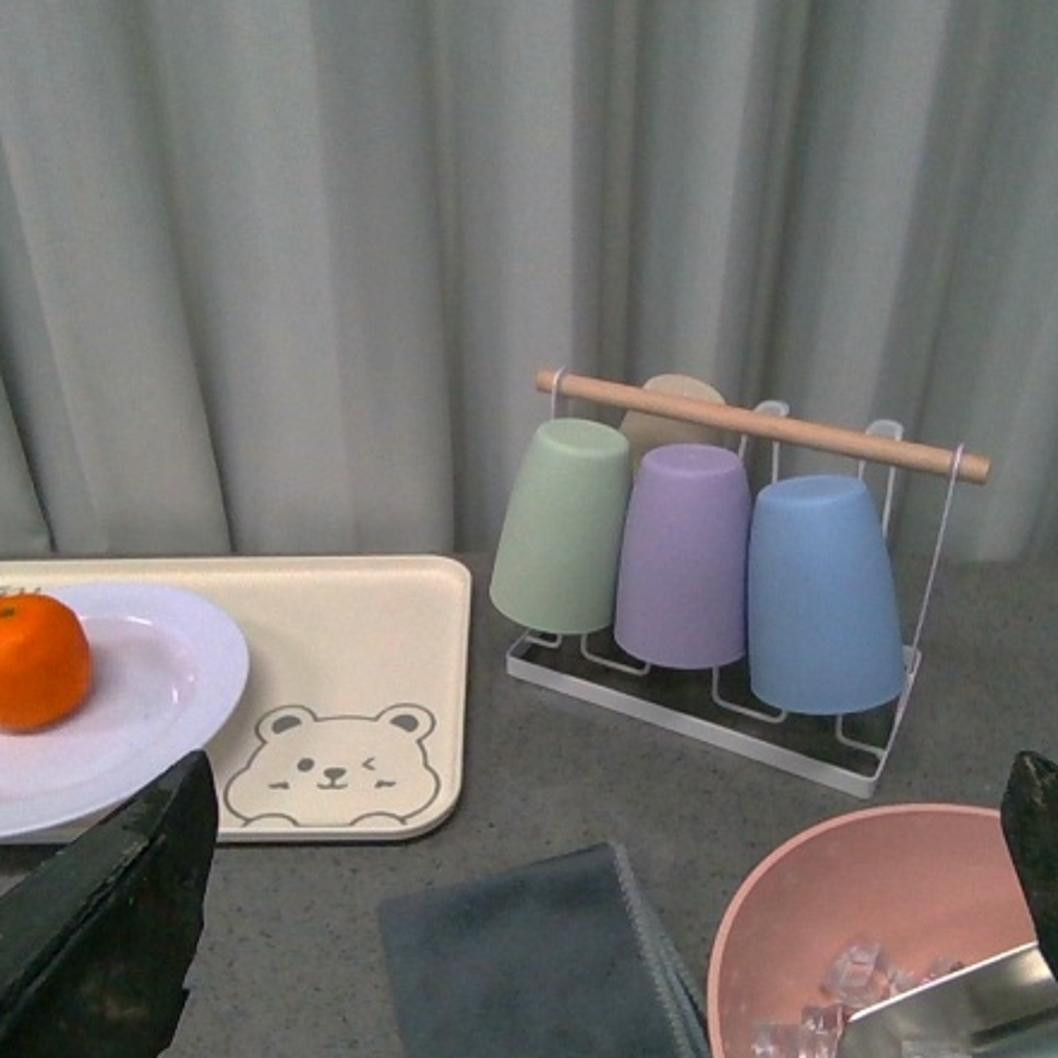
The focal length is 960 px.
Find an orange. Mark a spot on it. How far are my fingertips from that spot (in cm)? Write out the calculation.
Where the fingertips would meet: pixel (587, 775), depth: about 10.0 cm
Orange: pixel (17, 656), depth: about 53.2 cm
Forward = object depth - fingertip depth = 53.2 - 10.0 = 43.2 cm
Right of the fingertips: about -28.5 cm
Down from the fingertips: about 3.1 cm
Straight-line distance = sqrt(forward^2 + right^2 + down^2) = sqrt(43.2^2 + (-28.5)^2 + 3.1^2) = 51.8 cm
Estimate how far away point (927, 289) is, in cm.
67.2
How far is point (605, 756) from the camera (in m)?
0.550
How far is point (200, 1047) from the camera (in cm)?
39.4
